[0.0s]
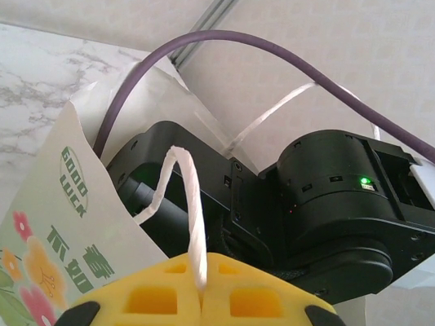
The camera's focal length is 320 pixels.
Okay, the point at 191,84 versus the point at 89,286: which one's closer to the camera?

point at 89,286

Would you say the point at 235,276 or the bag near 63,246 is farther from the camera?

bag near 63,246

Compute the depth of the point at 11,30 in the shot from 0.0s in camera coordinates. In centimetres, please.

51.3

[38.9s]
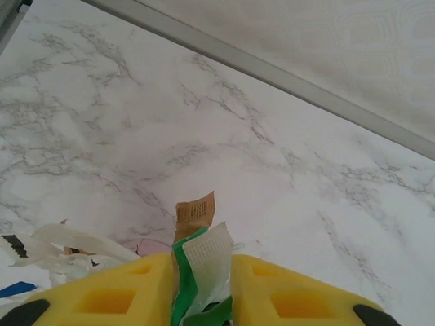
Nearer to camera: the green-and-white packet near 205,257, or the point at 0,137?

green-and-white packet near 205,257

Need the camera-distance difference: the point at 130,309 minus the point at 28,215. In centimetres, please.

-21.9

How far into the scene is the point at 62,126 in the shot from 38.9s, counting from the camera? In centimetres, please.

30.1

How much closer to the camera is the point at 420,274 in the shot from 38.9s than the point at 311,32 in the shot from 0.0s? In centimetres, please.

36.9

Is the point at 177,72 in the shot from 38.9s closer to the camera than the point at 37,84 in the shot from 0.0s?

Yes.

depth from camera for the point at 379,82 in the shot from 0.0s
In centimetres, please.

65.9

